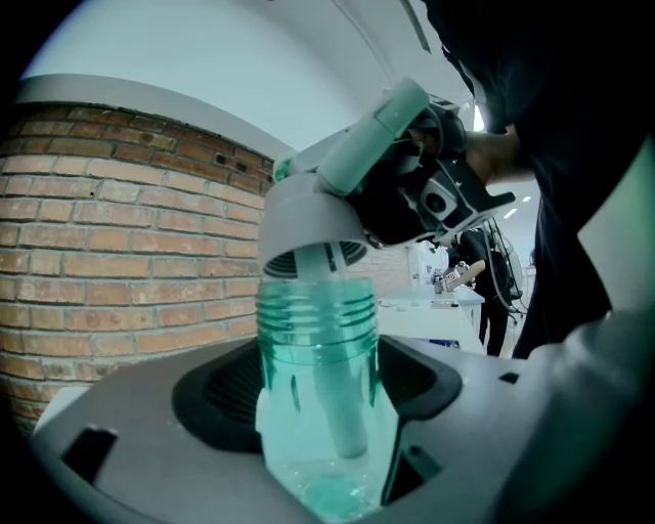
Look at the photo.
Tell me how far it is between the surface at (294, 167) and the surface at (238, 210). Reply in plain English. The estimated distance from the surface at (238, 210) to the surface at (294, 167) is 17.1 in.
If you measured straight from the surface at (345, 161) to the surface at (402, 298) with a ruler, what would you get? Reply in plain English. The surface at (345, 161) and the surface at (402, 298) are 52.3 in apart.
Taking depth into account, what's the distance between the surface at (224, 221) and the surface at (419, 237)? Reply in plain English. The surface at (224, 221) and the surface at (419, 237) are 19.1 in apart.
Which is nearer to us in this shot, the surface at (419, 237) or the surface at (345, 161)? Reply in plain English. The surface at (419, 237) and the surface at (345, 161) differ in depth, and the closer of them is the surface at (345, 161).
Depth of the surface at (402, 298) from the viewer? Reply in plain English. Looking through the camera, the surface at (402, 298) is about 47.0 in away.
